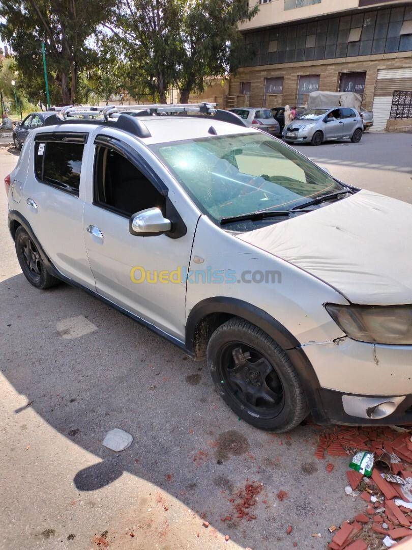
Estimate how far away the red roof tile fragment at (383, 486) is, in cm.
218.9
